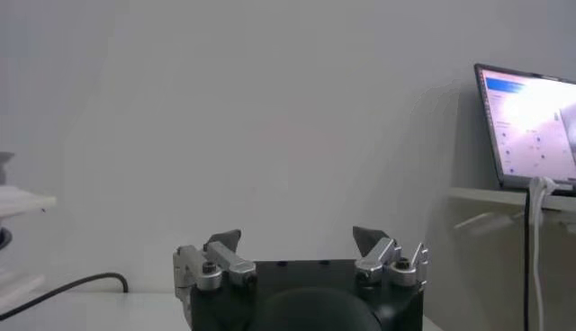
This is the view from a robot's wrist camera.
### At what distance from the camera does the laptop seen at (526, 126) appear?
~62.3 centimetres

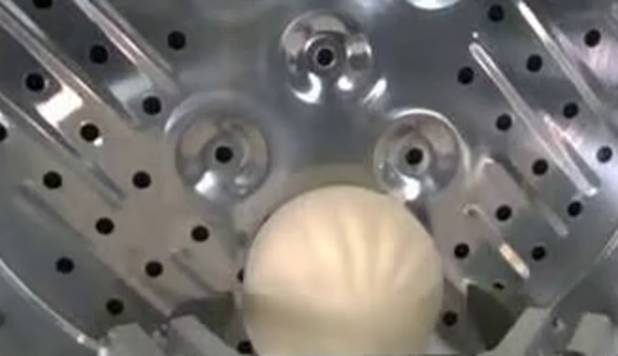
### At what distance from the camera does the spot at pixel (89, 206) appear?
~23.0 centimetres

